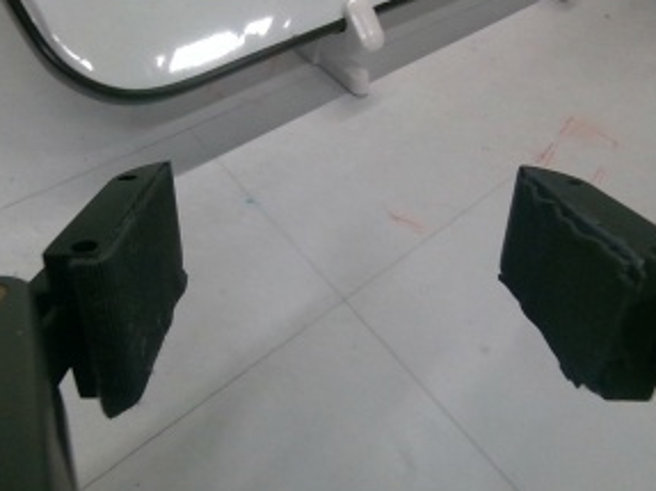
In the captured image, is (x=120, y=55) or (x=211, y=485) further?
(x=120, y=55)

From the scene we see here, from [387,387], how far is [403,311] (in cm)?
2.7

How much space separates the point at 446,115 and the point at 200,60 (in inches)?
4.46

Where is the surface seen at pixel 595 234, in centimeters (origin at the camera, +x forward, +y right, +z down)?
(8.2, 4.4, -0.2)

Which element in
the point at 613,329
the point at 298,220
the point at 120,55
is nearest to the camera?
the point at 613,329

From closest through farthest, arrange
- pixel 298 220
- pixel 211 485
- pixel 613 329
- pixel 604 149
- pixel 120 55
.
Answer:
pixel 613 329
pixel 211 485
pixel 120 55
pixel 298 220
pixel 604 149

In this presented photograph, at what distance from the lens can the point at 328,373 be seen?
14.9cm

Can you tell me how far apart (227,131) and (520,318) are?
0.426 feet

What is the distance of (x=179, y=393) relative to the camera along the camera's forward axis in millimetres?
138

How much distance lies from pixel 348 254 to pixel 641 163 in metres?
0.152

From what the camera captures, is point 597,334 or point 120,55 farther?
point 120,55

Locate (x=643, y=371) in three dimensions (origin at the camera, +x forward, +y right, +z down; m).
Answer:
(0.080, 0.050, 0.020)

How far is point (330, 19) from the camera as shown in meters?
0.192

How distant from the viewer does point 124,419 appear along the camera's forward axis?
0.432 ft

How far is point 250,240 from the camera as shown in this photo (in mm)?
170

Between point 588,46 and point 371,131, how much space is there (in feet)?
0.510

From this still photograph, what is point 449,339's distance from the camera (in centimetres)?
16.2

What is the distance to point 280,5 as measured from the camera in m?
0.181

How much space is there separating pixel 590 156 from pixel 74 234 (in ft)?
0.720

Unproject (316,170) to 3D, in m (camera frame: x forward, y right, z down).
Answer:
(0.193, -0.005, -0.029)

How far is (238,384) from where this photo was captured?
14.2cm

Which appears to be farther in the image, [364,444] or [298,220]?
[298,220]

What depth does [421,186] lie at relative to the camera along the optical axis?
198mm
